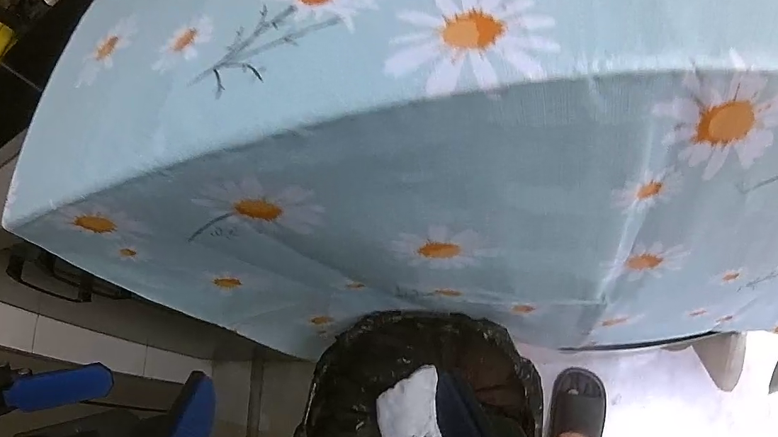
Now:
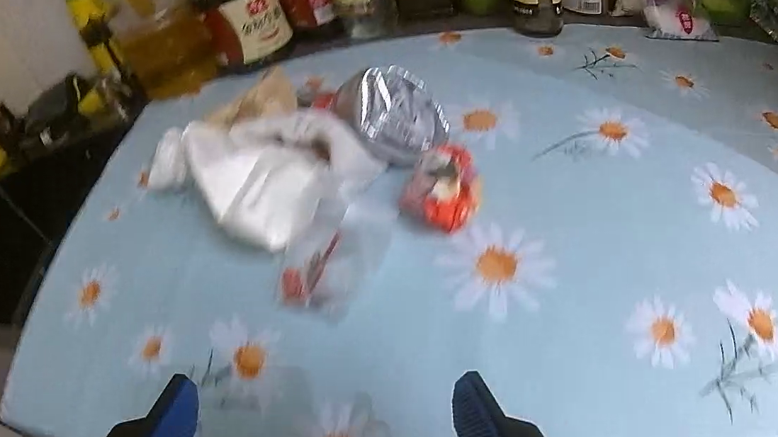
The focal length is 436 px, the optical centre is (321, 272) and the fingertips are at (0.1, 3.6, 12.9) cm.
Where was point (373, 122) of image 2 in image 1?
out of view
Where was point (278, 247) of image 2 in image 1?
out of view
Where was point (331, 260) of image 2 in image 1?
out of view
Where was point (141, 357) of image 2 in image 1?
[170, 53]
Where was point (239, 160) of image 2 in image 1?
out of view
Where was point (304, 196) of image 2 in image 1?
out of view
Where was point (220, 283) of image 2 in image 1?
out of view
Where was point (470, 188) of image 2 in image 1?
out of view
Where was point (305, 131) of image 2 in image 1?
out of view
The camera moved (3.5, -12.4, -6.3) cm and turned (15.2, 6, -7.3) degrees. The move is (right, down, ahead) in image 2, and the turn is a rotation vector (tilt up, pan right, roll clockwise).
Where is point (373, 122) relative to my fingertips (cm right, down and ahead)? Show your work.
Same point in image 1: out of view, so can't triangulate
Depth by eye ≈ 26.3 cm
Right of the camera ≈ 3.3 cm
Down from the camera ≈ -9.5 cm
Offset = (right, down, depth) - fingertips = (3.3, -9.5, 26.3) - (0.1, 3.6, 12.9) = (3.2, -13.1, 13.4) cm
Between the fingers? no
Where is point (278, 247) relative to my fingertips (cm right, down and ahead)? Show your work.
Same point in image 1: out of view, so can't triangulate
Depth by eye ≈ 26.3 cm
Right of the camera = (x - centre x) · depth / focal length = (278 - 321) · 26.3 / 436 = -2.6 cm
Down from the camera = (y - centre y) · depth / focal length = (247 - 272) · 26.3 / 436 = -1.5 cm
Offset = (right, down, depth) - fingertips = (-2.6, -1.5, 26.3) - (0.1, 3.6, 12.9) = (-2.7, -5.1, 13.4) cm
Between the fingers? no
